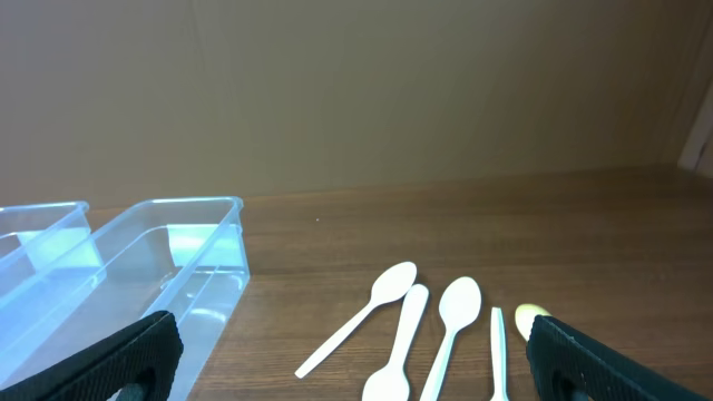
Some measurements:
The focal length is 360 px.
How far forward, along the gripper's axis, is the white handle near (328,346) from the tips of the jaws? Something like 168 mm.
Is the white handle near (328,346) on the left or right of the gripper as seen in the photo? Left, I think.
